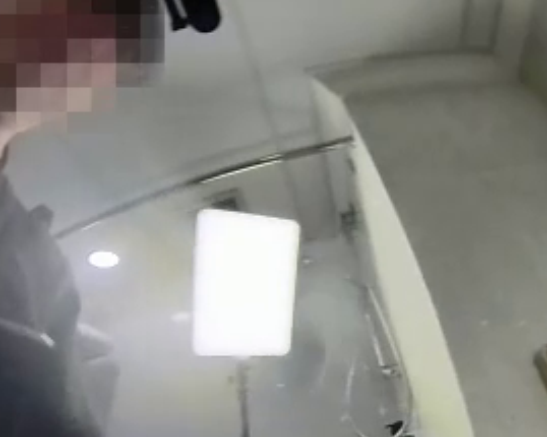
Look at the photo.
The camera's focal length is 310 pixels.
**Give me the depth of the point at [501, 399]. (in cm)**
32.2 cm

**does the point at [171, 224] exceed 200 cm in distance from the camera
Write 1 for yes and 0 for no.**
0

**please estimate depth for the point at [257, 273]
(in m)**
0.863 m

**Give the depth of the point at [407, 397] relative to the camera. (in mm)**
714 mm

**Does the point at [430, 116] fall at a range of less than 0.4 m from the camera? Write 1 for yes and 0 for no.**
0

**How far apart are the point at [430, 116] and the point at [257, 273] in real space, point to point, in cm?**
62.8 cm

